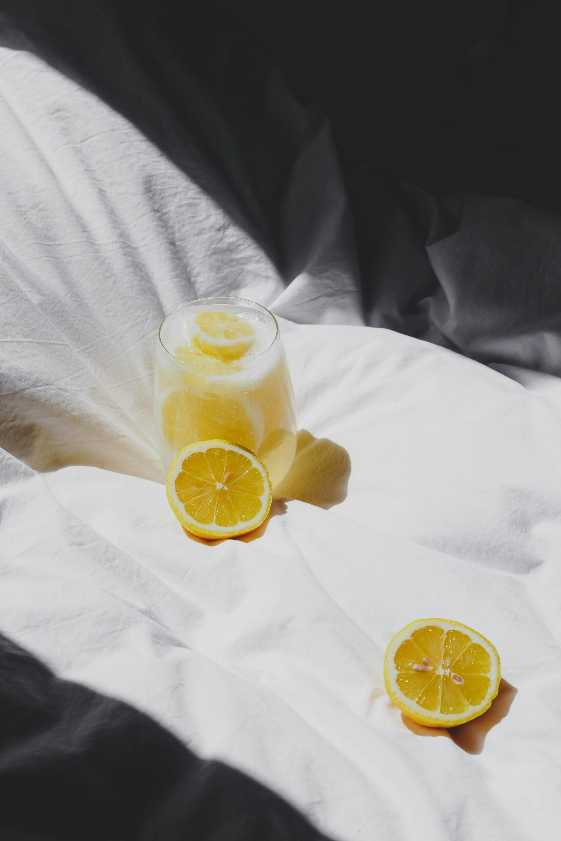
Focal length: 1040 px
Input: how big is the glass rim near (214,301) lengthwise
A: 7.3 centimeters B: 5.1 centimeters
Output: A
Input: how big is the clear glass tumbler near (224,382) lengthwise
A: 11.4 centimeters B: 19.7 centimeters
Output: A
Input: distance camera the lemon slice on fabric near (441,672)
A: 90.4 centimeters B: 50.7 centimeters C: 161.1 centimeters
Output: B
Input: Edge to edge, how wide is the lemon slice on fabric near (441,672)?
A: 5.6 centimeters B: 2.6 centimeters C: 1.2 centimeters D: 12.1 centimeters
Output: A
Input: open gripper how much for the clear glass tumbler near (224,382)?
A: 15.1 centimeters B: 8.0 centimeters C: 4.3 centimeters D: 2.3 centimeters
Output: B
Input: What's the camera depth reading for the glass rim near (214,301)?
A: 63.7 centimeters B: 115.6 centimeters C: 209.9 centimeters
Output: A
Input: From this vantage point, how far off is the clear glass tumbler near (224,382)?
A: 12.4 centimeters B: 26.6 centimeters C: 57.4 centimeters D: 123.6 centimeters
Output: C
